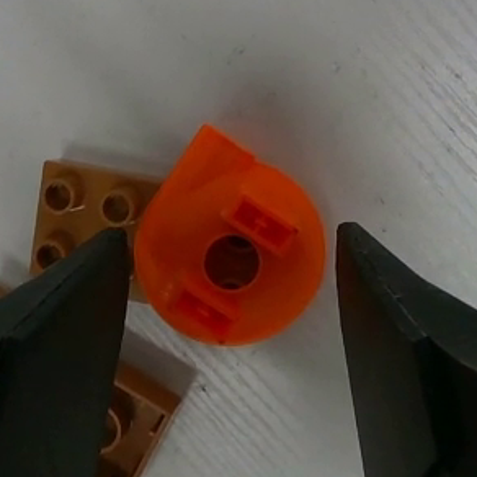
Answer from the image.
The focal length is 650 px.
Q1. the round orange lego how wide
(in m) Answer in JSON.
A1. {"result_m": 0.045}

